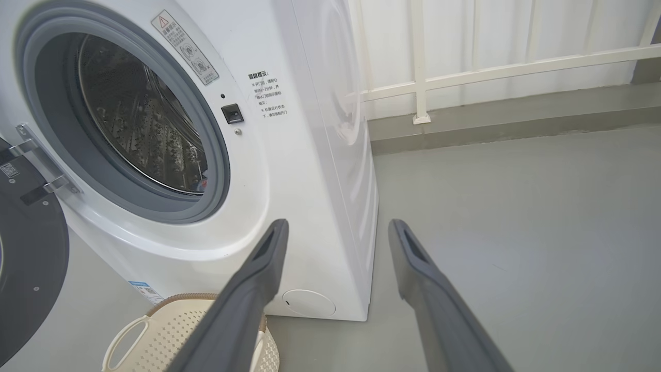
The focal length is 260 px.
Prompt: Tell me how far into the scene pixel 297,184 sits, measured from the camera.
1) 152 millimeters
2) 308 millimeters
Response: 2)

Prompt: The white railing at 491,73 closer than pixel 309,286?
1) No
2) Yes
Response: 1)

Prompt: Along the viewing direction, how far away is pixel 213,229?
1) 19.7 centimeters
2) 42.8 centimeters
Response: 2)

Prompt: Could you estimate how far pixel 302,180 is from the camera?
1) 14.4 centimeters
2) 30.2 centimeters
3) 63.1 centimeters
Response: 2)

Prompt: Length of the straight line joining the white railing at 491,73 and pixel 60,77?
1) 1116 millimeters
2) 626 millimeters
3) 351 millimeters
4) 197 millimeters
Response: 1)

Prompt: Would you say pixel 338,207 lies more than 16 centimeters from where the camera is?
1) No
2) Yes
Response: 2)

